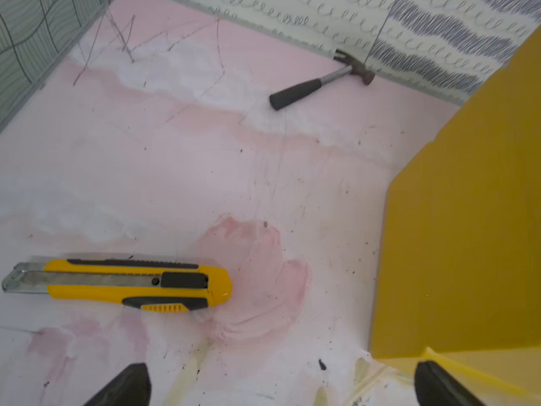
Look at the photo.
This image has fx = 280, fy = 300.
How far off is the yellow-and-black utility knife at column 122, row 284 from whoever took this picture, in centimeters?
21.4
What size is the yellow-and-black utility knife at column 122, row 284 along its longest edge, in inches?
6.4
